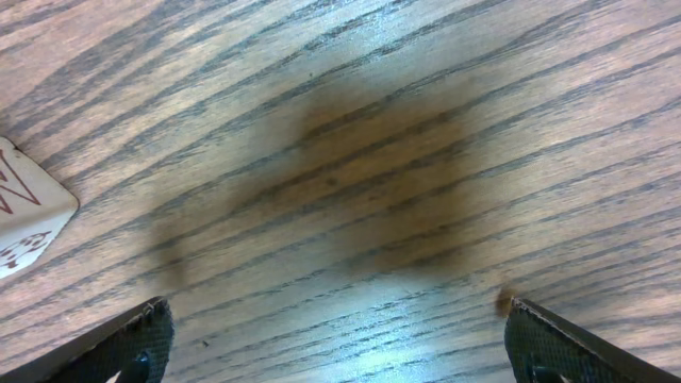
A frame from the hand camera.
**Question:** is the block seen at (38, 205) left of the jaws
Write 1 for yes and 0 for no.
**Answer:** 1

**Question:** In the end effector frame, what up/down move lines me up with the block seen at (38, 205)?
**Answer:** up by 2.9 centimetres

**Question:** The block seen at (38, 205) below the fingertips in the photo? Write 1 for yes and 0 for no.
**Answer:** 0

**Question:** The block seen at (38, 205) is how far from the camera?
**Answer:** approximately 9.3 centimetres

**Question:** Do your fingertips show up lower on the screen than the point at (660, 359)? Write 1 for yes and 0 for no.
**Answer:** 0

